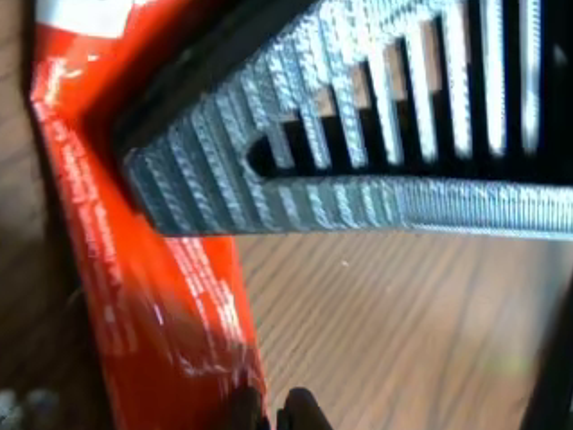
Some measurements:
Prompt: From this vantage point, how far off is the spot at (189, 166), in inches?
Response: 2.9 in

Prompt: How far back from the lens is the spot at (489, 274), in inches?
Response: 10.0 in

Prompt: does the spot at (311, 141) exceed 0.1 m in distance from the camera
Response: No

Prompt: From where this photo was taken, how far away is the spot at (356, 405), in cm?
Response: 16.1 cm

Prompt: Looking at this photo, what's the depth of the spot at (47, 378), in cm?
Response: 7.7 cm

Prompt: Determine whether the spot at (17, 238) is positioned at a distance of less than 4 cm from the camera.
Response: No

